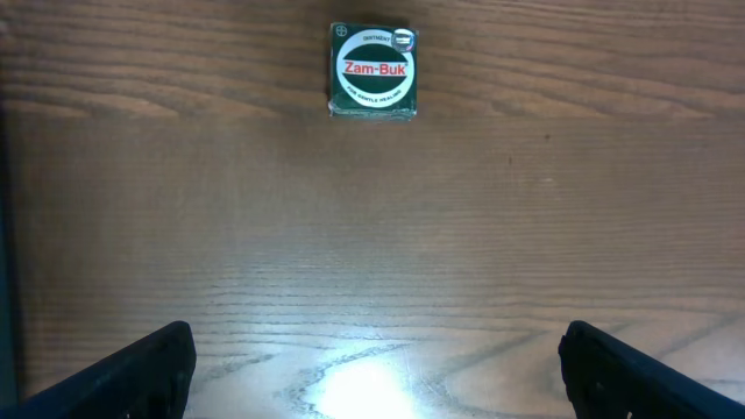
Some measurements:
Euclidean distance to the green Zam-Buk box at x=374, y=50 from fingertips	22.9 cm.
